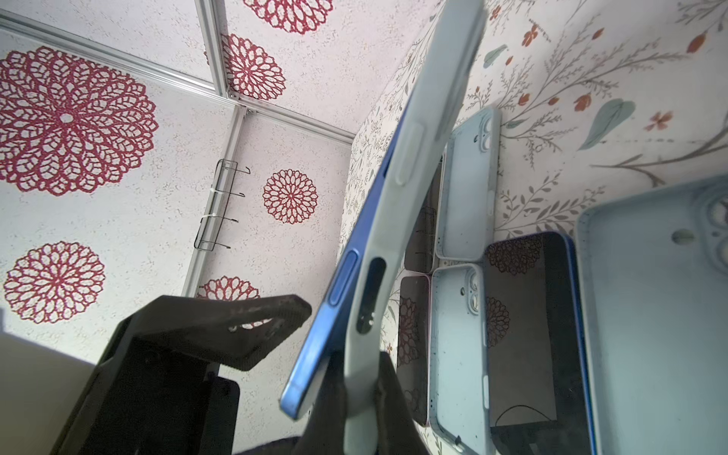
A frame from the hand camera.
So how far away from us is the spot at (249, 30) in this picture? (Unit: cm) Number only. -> 59.5
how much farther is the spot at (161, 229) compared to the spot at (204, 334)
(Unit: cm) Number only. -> 55.4
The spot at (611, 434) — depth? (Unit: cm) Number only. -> 13.5
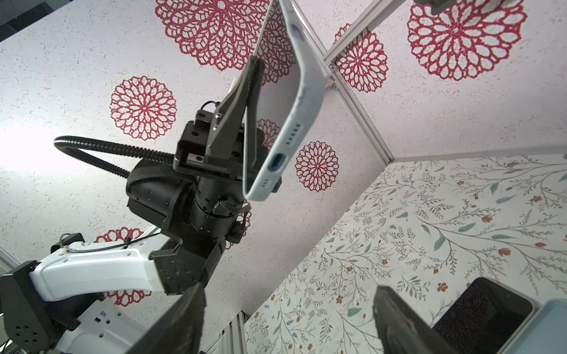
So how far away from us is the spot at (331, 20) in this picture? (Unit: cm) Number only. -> 66.5
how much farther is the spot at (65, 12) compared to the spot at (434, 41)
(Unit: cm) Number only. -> 11.4
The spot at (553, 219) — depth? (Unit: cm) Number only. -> 32.2
